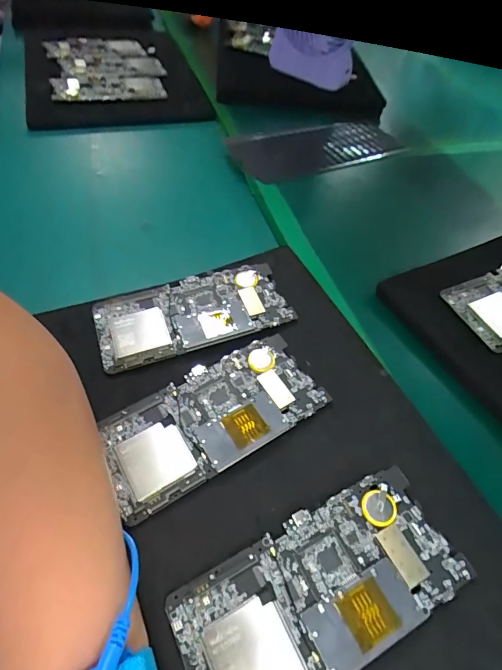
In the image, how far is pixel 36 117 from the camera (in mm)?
495

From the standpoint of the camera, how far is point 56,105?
0.50m

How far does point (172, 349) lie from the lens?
12.12 inches

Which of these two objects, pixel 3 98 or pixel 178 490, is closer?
pixel 178 490

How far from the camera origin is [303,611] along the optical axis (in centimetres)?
21.1

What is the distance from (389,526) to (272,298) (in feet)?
0.62

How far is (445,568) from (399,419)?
9.0cm

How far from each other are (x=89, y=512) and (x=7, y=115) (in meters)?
0.52

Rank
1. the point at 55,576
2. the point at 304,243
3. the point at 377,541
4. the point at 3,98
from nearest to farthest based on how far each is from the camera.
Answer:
the point at 55,576, the point at 377,541, the point at 304,243, the point at 3,98

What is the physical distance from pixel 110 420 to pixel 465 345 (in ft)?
0.92

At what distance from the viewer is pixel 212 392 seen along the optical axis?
28.7 centimetres

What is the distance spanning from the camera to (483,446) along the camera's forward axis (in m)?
0.27

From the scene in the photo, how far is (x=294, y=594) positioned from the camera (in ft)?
0.71

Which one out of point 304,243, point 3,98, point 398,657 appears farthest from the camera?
point 3,98

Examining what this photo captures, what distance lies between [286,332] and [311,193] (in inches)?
9.09

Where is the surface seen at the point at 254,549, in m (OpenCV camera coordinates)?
(0.002, 0.123, 0.230)

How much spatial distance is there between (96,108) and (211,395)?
0.43 meters

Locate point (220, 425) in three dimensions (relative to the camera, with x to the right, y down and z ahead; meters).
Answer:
(-0.021, 0.061, 0.269)

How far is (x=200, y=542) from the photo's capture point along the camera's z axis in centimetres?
23.6

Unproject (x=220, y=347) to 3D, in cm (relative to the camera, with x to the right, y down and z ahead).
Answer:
(-2.4, 1.0, 31.1)

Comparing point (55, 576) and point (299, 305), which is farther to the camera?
point (299, 305)

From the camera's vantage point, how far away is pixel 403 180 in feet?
1.70

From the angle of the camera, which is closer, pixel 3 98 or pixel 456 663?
pixel 456 663
